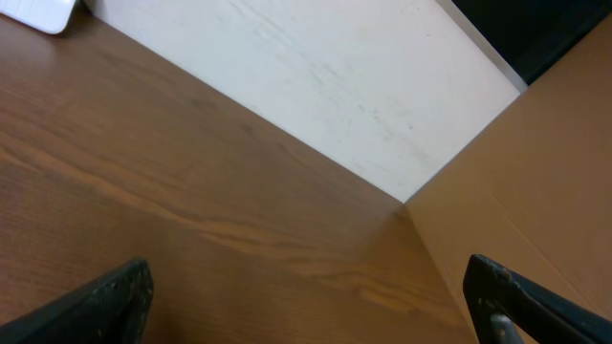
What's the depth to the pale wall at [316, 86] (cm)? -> approximately 59 cm
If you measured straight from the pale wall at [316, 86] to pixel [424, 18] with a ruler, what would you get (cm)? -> approximately 22 cm
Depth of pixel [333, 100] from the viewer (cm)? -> approximately 61 cm
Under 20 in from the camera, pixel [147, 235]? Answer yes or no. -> yes
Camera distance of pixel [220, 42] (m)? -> approximately 0.53 m
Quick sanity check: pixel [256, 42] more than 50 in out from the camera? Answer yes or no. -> no
